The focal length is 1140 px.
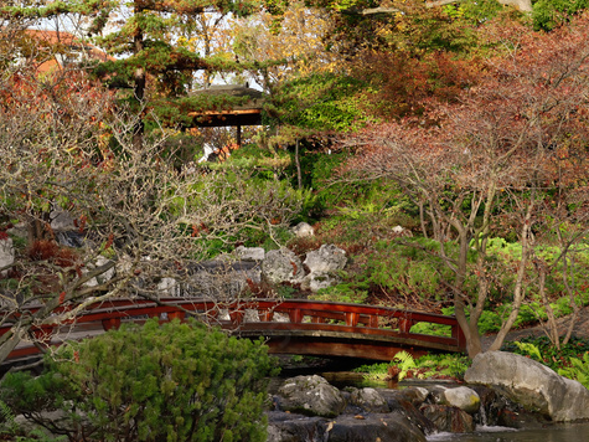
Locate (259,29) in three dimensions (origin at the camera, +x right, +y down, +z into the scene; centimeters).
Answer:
(-113, -625, 3694)

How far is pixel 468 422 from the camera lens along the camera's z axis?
17921 millimetres

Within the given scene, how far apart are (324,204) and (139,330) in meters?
20.5

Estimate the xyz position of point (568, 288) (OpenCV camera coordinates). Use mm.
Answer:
(4910, 1210, 20290)

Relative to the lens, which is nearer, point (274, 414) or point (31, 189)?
point (31, 189)

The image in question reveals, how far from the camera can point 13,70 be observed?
14.7 meters

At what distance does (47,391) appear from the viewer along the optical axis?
44.1ft

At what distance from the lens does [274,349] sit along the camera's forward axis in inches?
848

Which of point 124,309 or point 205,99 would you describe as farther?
point 205,99

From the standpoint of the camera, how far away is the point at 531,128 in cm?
1960

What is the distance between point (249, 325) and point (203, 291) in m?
1.10

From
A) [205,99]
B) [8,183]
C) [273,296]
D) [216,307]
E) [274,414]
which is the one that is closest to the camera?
[8,183]

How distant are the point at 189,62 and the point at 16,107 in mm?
12913

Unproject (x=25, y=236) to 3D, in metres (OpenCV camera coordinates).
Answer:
(-5.91, 0.34, 25.18)

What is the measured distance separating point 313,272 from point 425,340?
6.17 metres

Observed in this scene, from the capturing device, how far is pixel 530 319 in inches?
933

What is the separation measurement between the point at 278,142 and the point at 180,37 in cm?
551

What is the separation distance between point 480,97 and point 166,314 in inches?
284

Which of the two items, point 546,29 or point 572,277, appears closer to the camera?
point 572,277

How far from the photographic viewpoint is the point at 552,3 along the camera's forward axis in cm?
2924

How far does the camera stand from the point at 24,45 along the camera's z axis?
2779 cm

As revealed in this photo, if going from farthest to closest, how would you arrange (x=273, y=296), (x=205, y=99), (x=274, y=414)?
(x=205, y=99), (x=273, y=296), (x=274, y=414)

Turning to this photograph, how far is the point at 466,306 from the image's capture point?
24.3 metres
